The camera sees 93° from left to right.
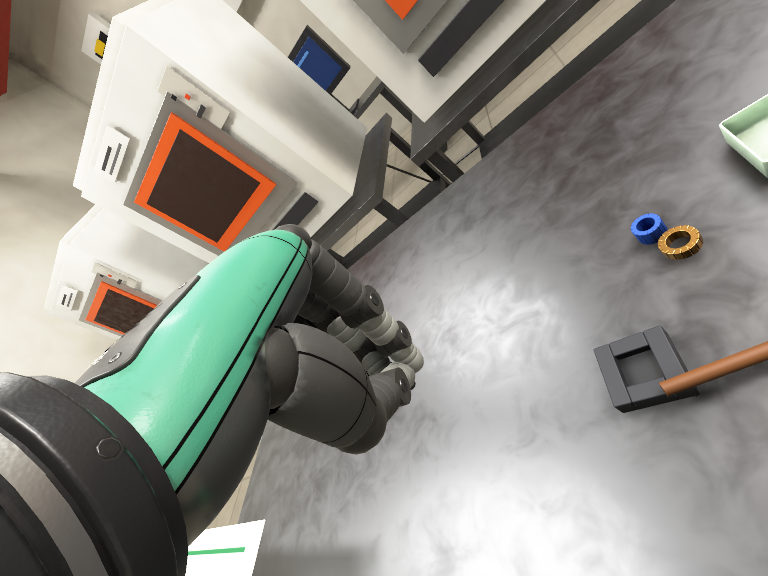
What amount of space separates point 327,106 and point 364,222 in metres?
2.105

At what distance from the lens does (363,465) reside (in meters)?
0.745

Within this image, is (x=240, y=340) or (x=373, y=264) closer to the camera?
(x=240, y=340)

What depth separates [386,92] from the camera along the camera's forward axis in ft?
9.753

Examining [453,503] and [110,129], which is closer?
[453,503]

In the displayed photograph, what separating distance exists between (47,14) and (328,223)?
4616mm

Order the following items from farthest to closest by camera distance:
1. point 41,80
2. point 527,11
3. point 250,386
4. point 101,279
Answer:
point 41,80 > point 101,279 > point 527,11 > point 250,386

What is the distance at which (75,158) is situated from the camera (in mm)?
4188

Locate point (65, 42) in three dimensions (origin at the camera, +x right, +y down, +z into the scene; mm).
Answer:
(-3586, -2764, 4070)

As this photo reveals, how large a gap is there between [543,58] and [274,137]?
2380 millimetres

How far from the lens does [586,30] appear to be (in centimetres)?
250.9

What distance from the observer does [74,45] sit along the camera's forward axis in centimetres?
408.7

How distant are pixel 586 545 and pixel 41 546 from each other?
50.9 centimetres

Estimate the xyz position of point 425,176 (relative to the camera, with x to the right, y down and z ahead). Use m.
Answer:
(0.389, -1.046, 3.392)

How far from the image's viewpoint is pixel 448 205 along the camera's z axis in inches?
39.24

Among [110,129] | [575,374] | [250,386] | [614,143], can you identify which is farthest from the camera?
[110,129]

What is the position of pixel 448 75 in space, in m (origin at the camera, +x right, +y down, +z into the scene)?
(0.233, -0.768, 1.307)

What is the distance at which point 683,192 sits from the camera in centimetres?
50.8

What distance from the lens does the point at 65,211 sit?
12.651ft

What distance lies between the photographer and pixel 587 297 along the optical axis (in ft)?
1.781

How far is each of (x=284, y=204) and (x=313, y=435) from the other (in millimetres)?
1804

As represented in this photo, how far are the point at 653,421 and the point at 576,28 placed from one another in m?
3.198

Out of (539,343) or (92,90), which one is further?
(92,90)
